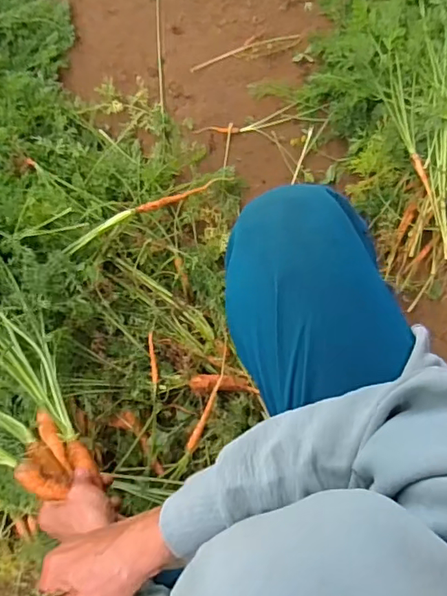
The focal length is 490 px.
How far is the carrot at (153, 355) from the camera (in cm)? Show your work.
Edge pixels: (151, 331), (155, 386)
True size ≈ 7.6 cm
Size in the image = √((155 − 151)² + (386 − 331)²) = 55 px
Depth = focal length × true size ÷ size in the image = 490 × 7.6 ÷ 55 = 67.7 cm
